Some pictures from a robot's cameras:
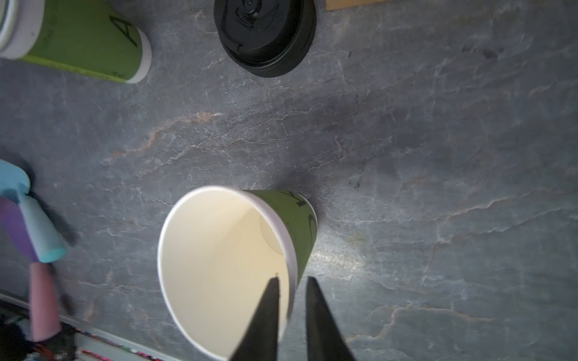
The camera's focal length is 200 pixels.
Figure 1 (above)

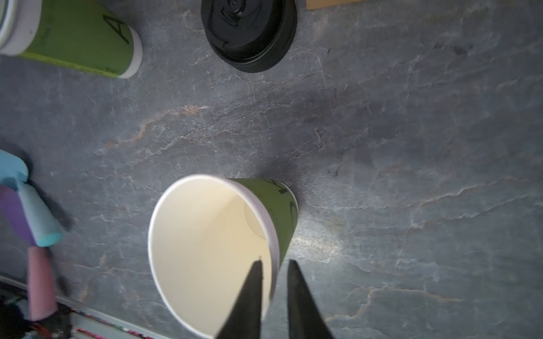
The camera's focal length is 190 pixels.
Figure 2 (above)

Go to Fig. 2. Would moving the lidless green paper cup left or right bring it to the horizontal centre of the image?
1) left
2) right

2) right

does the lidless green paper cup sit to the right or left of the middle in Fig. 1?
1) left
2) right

1) left

